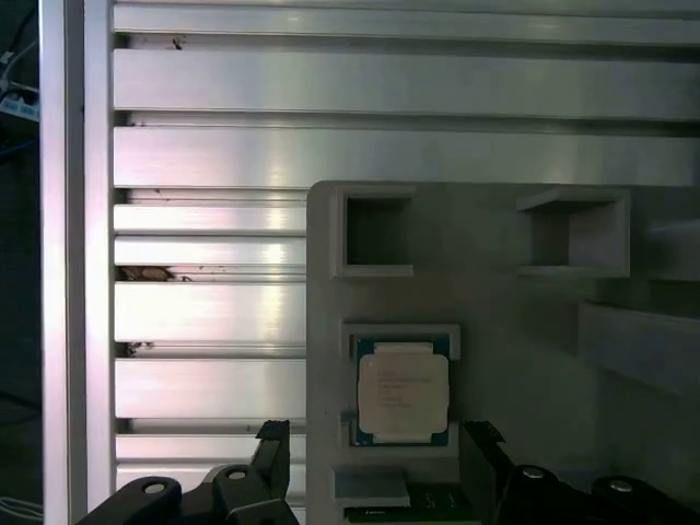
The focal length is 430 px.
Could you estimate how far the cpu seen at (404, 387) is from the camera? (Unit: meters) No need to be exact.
0.21 meters
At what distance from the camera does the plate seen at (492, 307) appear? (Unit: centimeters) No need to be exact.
22 centimeters
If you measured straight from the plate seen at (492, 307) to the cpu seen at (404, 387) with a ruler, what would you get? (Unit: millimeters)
62 millimeters
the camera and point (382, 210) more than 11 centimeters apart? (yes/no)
yes
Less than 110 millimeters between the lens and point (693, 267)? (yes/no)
no
